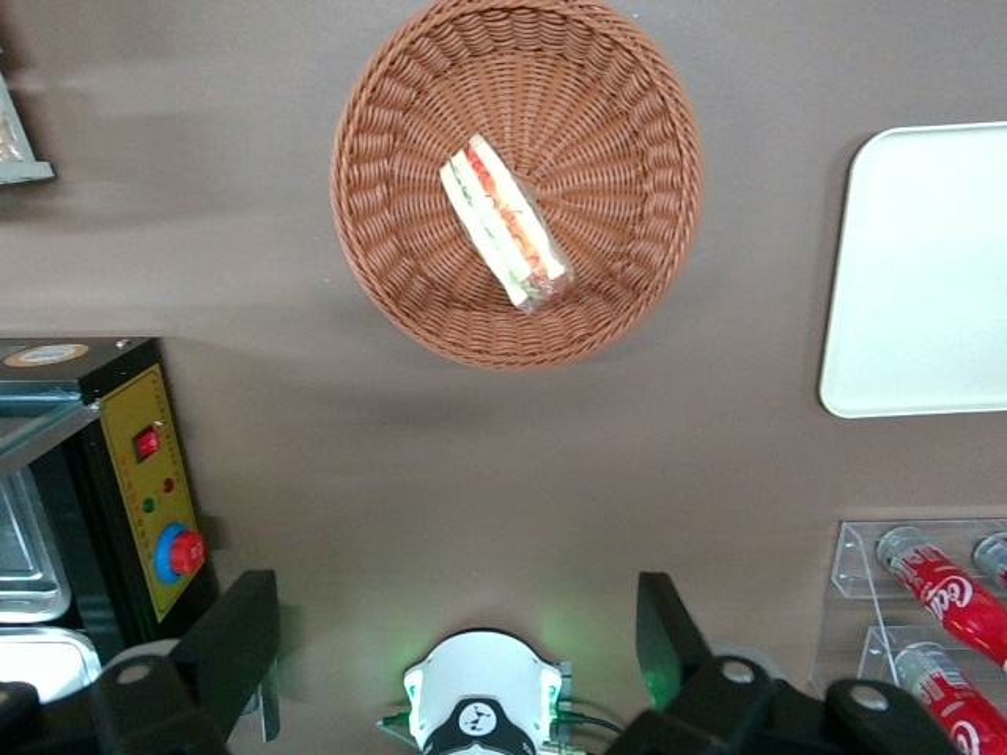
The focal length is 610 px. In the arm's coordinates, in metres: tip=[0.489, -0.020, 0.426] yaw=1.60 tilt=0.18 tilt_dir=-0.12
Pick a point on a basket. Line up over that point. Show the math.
Basket: pixel (560, 82)
Going straight down, the gripper lands at: (503, 288)
Gap right in the image ≈ 0.048 m
Gap up in the image ≈ 0.168 m
Image right, in the arm's axes = (cos(yaw), sin(yaw)) = (cos(1.60), sin(1.60)) = (-0.029, 1.000)
Image up, in the arm's axes = (-sin(yaw), cos(yaw)) = (-1.000, -0.029)
Move = gap right × image right + gap up × image up = 0.048 × (-0.029, 1.000) + 0.168 × (-1.000, -0.029) = (-0.169, 0.043) m
New position = tip + move = (0.489, -0.020) + (-0.169, 0.043) = (0.320, 0.023) m
Distance to move = √((-0.169)² + 0.043²) = 0.174 m
Lined up to begin with (within 0.02 m)? 0.174 ≥ 0.02, so no
